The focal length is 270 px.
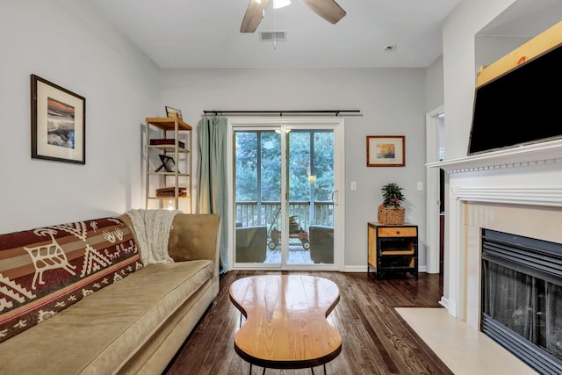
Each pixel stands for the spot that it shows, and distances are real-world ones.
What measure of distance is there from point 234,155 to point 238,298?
7.72ft

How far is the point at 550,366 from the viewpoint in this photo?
159cm

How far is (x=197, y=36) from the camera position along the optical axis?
9.59 ft

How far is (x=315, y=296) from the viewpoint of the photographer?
1.84m

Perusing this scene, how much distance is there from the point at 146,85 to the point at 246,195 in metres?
1.88

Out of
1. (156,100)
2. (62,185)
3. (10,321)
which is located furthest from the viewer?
(156,100)

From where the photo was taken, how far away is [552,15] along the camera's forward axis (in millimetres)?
1919

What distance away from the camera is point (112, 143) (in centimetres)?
269

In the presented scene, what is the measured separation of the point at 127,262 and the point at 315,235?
2.36 metres

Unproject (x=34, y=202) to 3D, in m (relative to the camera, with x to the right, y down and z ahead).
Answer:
(-1.67, 0.10, 1.83)

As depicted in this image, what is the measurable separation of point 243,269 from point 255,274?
280 mm

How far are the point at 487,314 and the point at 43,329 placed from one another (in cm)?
288

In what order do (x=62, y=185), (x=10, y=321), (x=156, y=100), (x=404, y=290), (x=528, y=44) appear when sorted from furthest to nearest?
(x=156, y=100)
(x=404, y=290)
(x=62, y=185)
(x=528, y=44)
(x=10, y=321)

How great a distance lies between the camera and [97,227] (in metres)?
2.07

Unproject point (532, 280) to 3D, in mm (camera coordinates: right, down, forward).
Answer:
(1644, 608, 1761)

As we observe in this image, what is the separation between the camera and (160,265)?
2373 mm

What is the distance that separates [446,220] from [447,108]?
1.10 meters

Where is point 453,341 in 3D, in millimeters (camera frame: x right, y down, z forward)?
(1286, 1145, 2008)

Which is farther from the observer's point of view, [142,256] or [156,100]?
[156,100]

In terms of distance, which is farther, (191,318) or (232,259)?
(232,259)

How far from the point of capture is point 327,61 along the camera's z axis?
138 inches

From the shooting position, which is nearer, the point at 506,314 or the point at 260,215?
the point at 506,314

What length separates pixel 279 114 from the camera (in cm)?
369
